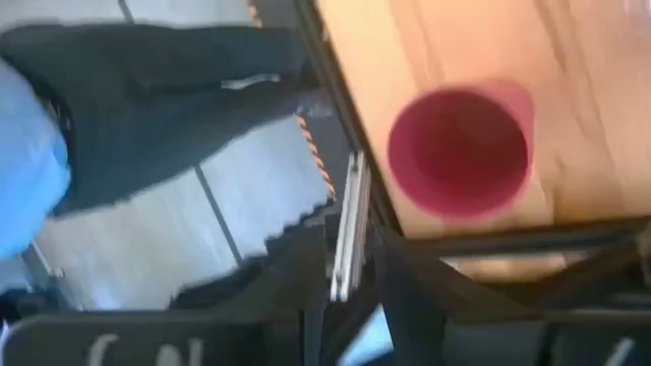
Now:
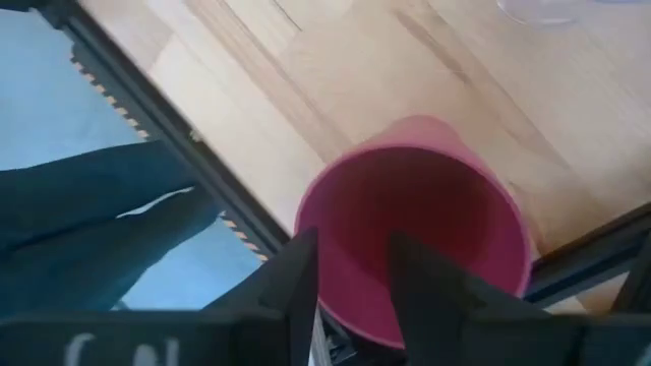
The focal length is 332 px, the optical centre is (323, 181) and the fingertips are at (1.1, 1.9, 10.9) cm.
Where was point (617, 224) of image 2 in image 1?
[625, 218]
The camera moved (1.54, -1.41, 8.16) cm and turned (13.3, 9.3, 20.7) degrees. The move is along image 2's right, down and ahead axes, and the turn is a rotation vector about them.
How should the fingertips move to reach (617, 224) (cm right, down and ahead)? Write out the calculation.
In image 1: (625, 218)
Lens distortion: small
Corrected for the turn = (625, 218) rotated by (-13.3, -9.3, -20.7) degrees = (550, 197)
Disparity in x = 550 - 617 = -67 px
Pixels from centre = 550 - 323 = 227 px
Depth = (focal length * move right - pixels from centre * move ahead) / disparity = (332 * 1.54 - 227 * 8.16) / (-67) = (511.28 - 1852.32) / (-67) = -1341.04 / (-67) = 20.0 cm
Right of the camera ~ 18.0 cm
Down from the camera ~ 2.6 cm
Offset = (right, down, depth) - fingertips = (18.0, 2.6, 20.0) - (1.1, 1.9, 10.9) = (16.9, 0.7, 9.1) cm
Would the fingertips close on that exact spot? no
